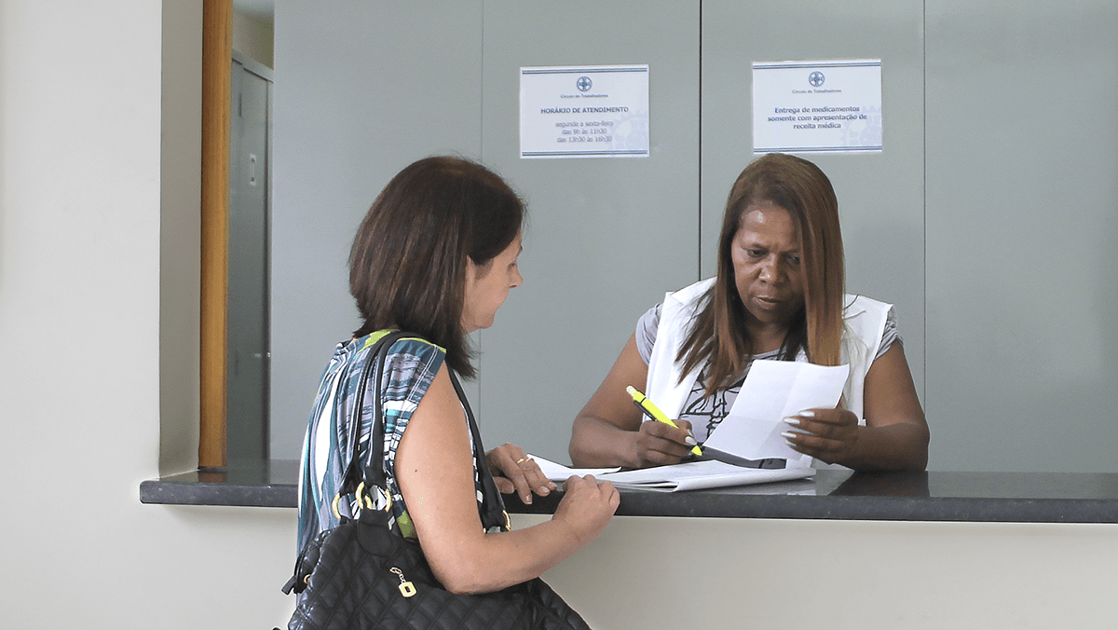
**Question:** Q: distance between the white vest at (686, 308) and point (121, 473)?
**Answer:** 3.5 ft.

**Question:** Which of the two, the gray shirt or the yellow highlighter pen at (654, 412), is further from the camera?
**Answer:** The gray shirt.

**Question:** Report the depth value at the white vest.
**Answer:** 8.5 ft.

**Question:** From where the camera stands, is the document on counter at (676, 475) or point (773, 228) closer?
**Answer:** The document on counter at (676, 475).

